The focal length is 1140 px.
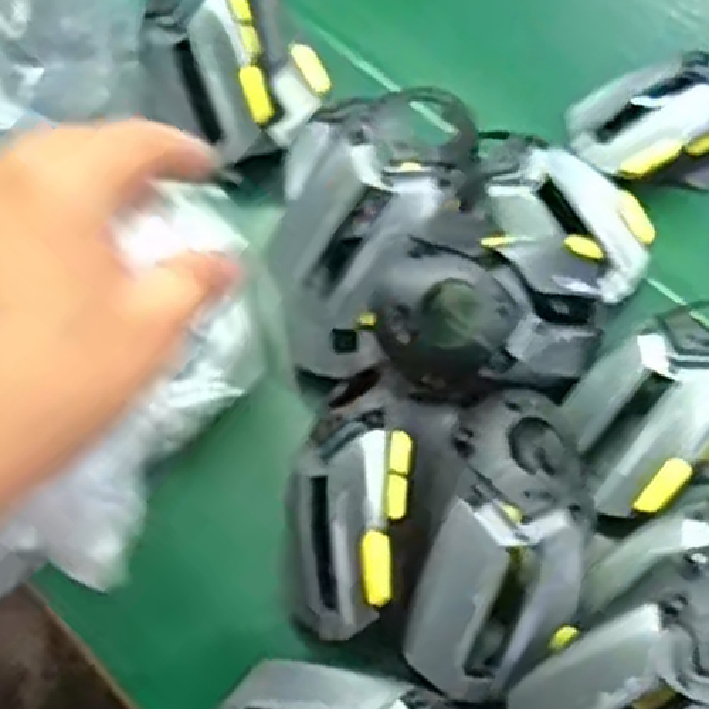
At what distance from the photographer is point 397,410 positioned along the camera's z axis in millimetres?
461

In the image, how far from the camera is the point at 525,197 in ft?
1.709

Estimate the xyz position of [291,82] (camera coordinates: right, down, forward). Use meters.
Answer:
(-0.032, -0.138, 0.579)

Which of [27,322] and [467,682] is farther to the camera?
[467,682]

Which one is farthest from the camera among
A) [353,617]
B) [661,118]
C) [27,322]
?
[661,118]

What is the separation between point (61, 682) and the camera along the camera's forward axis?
1.069 meters

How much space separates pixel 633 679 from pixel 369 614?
0.337ft

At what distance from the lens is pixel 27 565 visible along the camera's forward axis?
0.500 metres

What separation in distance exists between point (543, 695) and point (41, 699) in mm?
759

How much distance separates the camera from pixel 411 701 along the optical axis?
0.432m

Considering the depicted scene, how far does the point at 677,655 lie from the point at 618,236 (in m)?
0.203

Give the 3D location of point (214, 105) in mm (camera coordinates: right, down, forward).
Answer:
(-68, -121, 557)

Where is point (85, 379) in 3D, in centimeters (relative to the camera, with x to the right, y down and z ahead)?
(-7.5, 0.7, 32.1)

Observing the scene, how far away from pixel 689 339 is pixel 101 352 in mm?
261

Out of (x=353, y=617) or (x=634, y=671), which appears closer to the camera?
(x=634, y=671)

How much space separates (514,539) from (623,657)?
0.192 ft

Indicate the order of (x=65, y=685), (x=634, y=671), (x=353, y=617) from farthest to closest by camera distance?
(x=65, y=685)
(x=353, y=617)
(x=634, y=671)

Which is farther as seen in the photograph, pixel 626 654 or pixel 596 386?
pixel 596 386

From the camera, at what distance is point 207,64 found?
1.819 ft

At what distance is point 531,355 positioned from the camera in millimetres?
463

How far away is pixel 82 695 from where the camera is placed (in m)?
1.075

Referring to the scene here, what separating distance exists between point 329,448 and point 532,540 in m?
0.089

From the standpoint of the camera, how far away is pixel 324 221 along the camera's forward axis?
48.9cm
